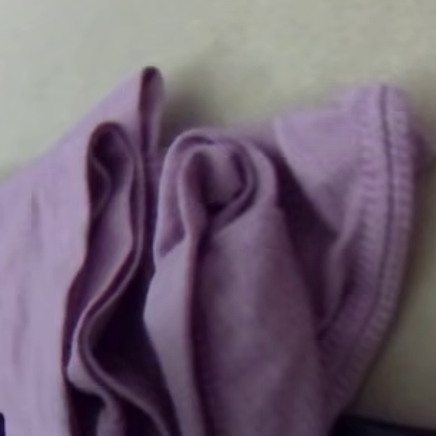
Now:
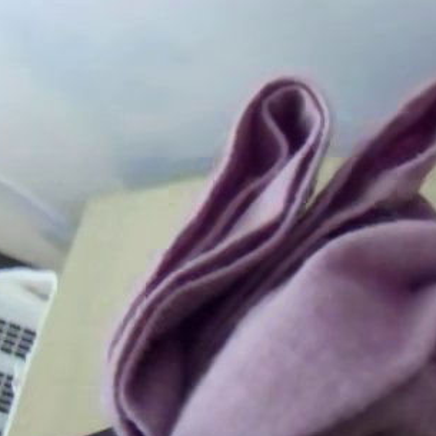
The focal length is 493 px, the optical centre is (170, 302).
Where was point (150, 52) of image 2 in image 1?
out of view
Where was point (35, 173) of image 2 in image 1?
out of view
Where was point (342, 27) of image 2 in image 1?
out of view
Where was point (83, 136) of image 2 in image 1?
out of view
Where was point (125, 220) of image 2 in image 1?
out of view
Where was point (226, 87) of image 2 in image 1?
out of view
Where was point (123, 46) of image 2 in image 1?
out of view
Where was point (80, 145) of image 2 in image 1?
out of view
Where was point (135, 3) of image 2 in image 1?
out of view
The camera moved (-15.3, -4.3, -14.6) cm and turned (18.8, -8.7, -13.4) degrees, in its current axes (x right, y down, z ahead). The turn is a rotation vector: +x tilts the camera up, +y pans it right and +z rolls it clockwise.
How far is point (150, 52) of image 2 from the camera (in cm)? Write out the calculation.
Same point in image 1: out of view, so can't triangulate
Depth: about 49.4 cm
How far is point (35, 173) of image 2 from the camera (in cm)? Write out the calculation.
Same point in image 1: out of view, so can't triangulate
Depth: about 93.7 cm
